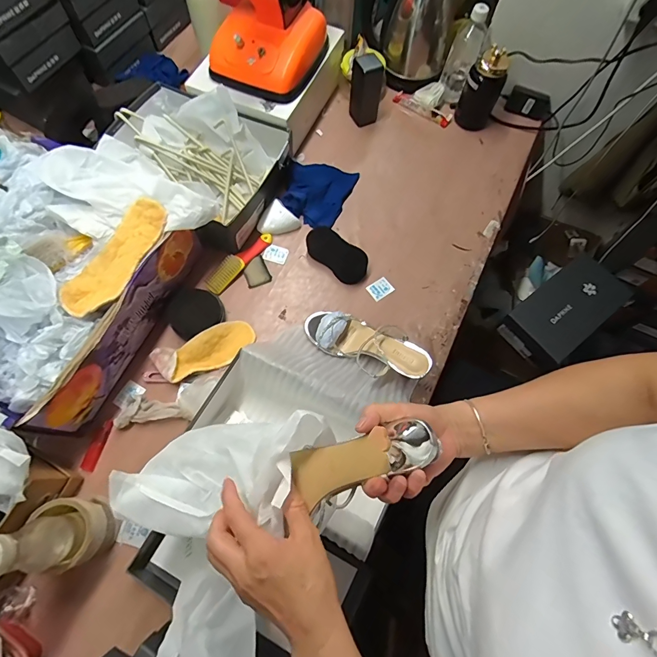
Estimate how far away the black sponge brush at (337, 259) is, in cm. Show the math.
Opposite edges: (309, 231), (365, 277)
Real size across the view ~ 14.0 cm
Apparent size = sqrt((365 - 309)**2 + (277 - 231)**2) = 72 px
Focal length ~ 380 px
Distance = focal length * real size / apparent size = 380 * 14.0 / 72 = 73.9 cm
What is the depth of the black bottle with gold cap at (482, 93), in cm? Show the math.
Opposite edges: (500, 47), (464, 129)
Real size across the view ~ 19.3 cm
Apparent size = sqrt((500 - 464)**2 + (129 - 47)**2) = 90 px
Distance = focal length * real size / apparent size = 380 * 19.3 / 90 = 81.5 cm
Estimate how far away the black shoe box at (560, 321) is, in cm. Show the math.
Opposite edges: (526, 348), (606, 269)
Real size across the view ~ 28.4 cm
Apparent size = sqrt((606 - 526)**2 + (348 - 269)**2) = 112 px
Distance = focal length * real size / apparent size = 380 * 28.4 / 112 = 96.4 cm
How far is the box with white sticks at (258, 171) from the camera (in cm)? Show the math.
Opposite edges: (122, 111), (268, 205)
Real size across the view ~ 34.0 cm
Apparent size = sqrt((268 - 122)**2 + (205 - 111)**2) = 174 px
Distance = focal length * real size / apparent size = 380 * 34.0 / 174 = 74.3 cm
